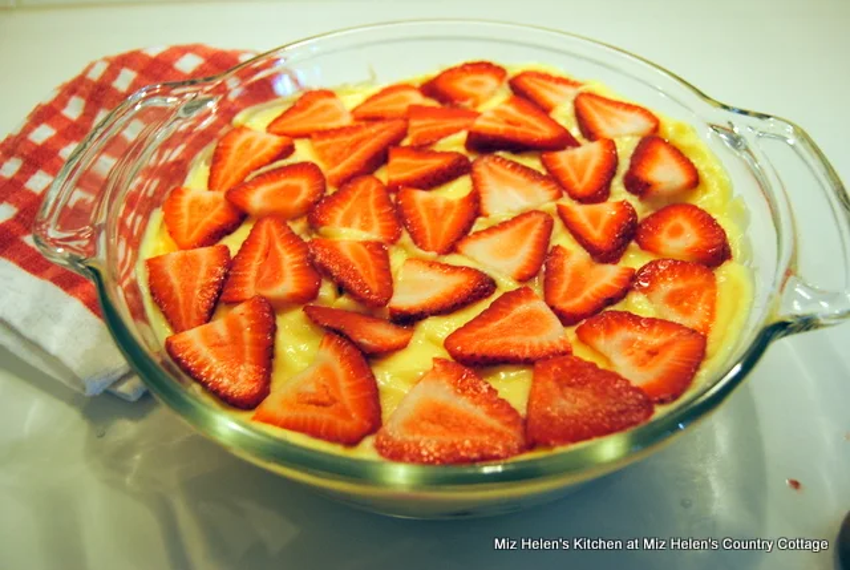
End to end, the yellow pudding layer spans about 21.0 cm.
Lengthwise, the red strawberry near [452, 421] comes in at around 4.5 cm.
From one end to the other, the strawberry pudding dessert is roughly 21.6 cm.
